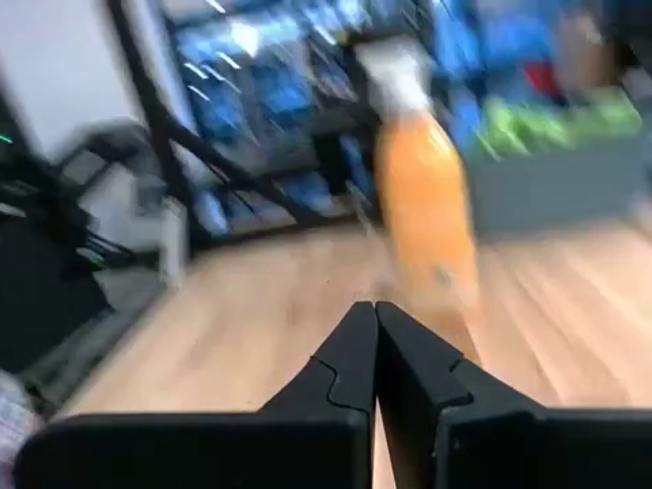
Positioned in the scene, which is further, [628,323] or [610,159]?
[610,159]

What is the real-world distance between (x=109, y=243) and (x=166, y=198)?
213 mm

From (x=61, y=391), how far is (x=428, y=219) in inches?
16.86

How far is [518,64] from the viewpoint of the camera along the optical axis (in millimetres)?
3436

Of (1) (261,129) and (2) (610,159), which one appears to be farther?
(1) (261,129)

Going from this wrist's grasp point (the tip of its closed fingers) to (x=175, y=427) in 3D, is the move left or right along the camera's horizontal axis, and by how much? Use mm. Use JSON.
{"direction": "left", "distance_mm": 25}

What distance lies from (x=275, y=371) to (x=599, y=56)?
7.997ft

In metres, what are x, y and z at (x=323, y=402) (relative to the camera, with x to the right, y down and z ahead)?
(0.000, 0.022, 0.060)

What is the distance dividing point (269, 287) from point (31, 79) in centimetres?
305.0

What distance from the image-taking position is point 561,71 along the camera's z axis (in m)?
2.35

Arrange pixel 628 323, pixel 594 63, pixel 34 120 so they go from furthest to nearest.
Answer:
pixel 34 120 → pixel 594 63 → pixel 628 323

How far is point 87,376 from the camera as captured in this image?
19.59 inches

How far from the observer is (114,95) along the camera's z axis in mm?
3300

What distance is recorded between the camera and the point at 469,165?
0.54 m

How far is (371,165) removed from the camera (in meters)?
0.72

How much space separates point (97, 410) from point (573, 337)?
1.468 feet

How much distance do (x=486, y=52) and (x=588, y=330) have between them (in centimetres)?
365.2

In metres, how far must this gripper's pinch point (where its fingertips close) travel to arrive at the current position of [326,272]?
0.51

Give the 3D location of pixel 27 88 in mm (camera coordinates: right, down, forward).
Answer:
(-1879, -981, 2794)

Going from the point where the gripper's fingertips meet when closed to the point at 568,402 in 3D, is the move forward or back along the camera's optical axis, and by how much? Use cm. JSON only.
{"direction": "forward", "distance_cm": 19.8}

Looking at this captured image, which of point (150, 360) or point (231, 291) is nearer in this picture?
point (150, 360)

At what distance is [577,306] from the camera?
0.41 metres

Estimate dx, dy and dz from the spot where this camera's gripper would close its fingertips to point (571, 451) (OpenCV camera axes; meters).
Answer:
(0.006, -0.002, -0.075)

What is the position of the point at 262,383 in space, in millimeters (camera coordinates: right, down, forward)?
(-59, 130, 411)

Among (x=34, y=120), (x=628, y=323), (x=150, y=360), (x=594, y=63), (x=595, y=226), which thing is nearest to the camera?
(x=628, y=323)

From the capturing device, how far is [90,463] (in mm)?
36

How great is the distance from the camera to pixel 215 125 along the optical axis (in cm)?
371.2
